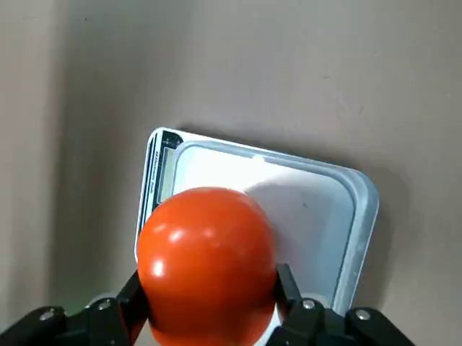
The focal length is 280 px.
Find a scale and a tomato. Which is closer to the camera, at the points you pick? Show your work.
Scale: pixel (320, 205), depth ≈ 17.4 cm
Tomato: pixel (207, 264), depth ≈ 11.3 cm
Depths: 11.3 < 17.4
Closer to the camera: tomato
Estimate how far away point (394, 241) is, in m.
0.176
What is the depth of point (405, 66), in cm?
16.8
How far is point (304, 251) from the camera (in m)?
0.182
